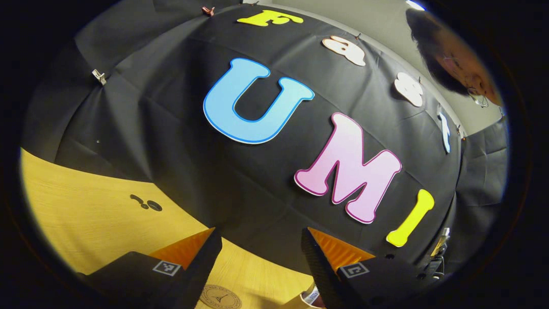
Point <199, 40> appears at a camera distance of 51.3 cm.
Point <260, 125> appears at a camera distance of 49.8 cm.
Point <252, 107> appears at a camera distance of 50.5 cm.
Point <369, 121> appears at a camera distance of 54.0 cm.
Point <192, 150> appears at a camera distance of 49.9 cm.
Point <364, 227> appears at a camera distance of 47.8 cm.
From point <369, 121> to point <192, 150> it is 65.4 cm.
